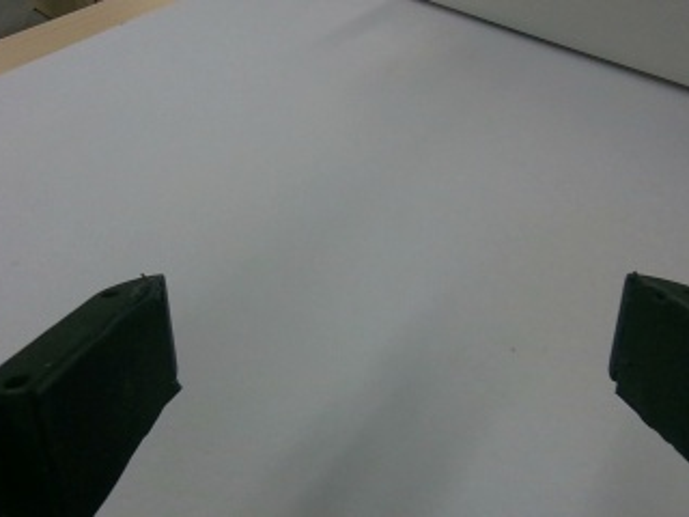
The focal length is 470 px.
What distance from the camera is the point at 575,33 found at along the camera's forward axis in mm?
311

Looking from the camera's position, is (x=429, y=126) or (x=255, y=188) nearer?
(x=255, y=188)

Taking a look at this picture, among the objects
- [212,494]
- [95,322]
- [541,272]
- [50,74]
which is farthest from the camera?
[50,74]

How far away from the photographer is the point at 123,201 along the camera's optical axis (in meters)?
0.244

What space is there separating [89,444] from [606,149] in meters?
0.288

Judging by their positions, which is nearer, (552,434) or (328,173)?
(552,434)

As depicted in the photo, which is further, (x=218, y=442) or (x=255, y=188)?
(x=255, y=188)

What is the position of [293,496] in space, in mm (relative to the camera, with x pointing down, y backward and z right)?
(80, -157, -17)

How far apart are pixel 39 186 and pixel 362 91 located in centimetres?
19.5

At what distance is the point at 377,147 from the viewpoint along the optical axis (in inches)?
10.56

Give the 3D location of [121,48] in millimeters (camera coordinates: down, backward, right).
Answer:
(-152, -340, -161)

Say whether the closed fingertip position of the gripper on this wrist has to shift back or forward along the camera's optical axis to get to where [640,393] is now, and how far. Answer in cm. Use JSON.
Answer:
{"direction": "back", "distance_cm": 2.7}

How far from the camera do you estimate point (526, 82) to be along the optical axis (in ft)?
1.009

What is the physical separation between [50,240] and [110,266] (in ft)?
0.124

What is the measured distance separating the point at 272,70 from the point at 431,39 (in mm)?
121

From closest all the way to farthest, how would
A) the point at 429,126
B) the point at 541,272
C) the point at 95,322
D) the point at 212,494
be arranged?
the point at 95,322 → the point at 212,494 → the point at 541,272 → the point at 429,126

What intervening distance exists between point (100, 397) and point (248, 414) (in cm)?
11.1

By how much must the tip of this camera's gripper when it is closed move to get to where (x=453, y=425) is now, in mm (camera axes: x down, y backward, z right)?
(54, -57, 28)

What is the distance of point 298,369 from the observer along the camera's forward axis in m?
0.185

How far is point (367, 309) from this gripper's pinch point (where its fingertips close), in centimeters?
9.0

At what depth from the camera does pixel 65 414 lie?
0.063 m

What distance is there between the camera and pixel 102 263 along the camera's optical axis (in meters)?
0.219

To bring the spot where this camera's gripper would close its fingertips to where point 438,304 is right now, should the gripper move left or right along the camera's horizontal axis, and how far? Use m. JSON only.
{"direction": "right", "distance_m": 0.029}

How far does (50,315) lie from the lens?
0.663ft

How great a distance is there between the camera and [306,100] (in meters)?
0.299

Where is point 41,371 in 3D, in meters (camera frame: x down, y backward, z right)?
(0.015, -0.061, -0.039)

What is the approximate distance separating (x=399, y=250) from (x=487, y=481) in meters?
0.104
